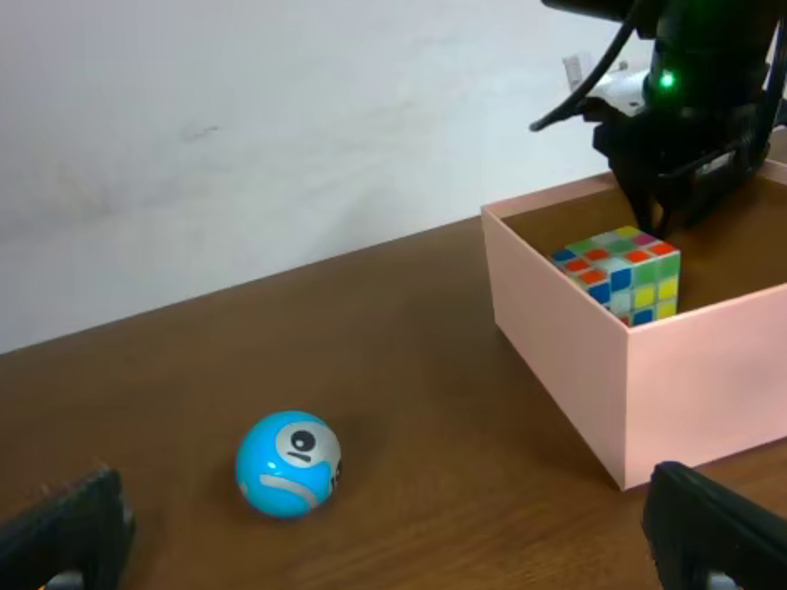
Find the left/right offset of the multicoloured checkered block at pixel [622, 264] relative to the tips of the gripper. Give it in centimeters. right: 15.6 cm
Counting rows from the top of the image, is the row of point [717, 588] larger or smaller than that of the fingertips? larger
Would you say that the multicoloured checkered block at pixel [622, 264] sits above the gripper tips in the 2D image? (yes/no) yes
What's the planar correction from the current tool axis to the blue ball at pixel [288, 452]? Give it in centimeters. left: 5.4 cm, then down: 12.4 cm
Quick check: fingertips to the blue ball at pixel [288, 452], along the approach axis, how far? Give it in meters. 0.150 m
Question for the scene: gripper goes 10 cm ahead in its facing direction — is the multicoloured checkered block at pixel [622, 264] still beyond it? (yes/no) yes
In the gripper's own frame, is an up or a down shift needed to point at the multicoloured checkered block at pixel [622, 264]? down
